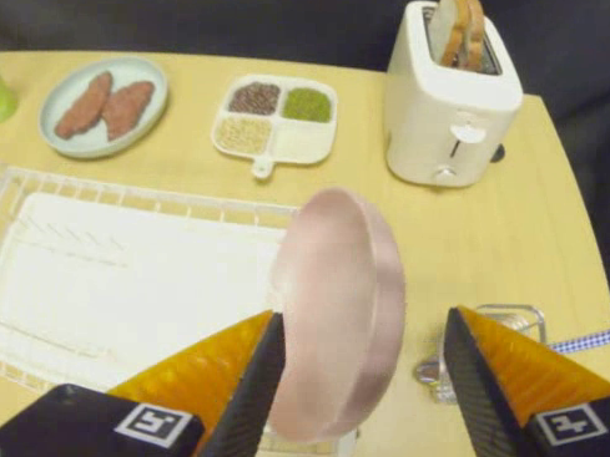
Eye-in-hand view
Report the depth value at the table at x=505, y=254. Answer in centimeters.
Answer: 43.4
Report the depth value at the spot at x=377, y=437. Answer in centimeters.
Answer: 33.7
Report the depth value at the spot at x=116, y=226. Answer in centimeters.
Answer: 43.0
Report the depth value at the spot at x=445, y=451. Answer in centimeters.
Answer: 32.4
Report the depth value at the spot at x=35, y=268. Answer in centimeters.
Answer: 39.6
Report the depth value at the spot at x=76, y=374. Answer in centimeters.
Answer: 33.6
